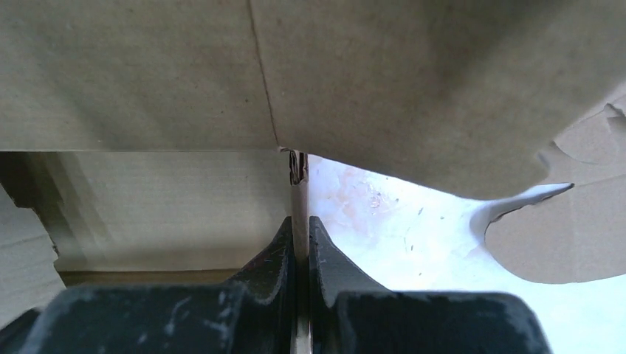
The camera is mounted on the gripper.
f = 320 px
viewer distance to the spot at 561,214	0.175 meters
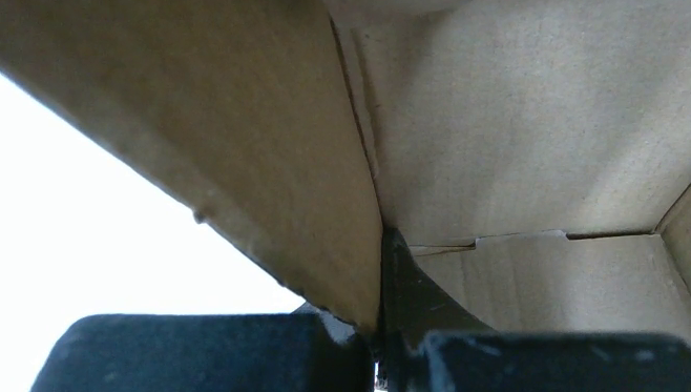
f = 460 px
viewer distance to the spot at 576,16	0.118 meters
